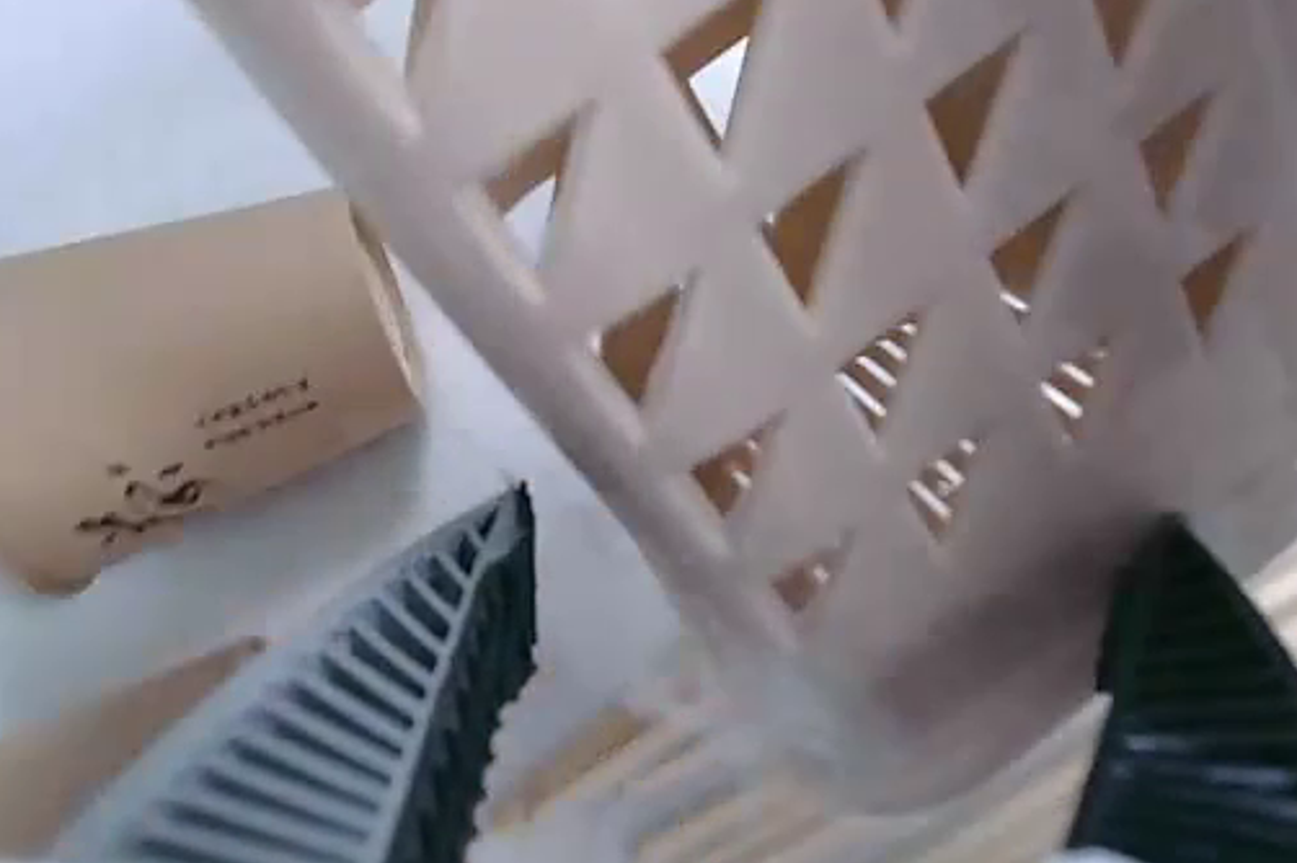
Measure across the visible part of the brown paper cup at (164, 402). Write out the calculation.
True span ≈ 6.2 cm
Endpoints: (131, 230), (187, 516)
Apparent span = √((187 - 131)² + (516 - 230)²) = 291 px
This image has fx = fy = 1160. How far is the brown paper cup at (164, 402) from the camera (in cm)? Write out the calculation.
Distance = focal length × true span / apparent span = 1160 × 6.2 / 291 = 24.7 cm
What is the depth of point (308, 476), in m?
0.28
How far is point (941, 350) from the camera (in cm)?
10.4
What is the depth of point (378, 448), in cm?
28.1
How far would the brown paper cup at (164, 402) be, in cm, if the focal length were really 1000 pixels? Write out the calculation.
Distance = focal length × true span / apparent span = 1000 × 6.2 / 291 = 21.3 cm
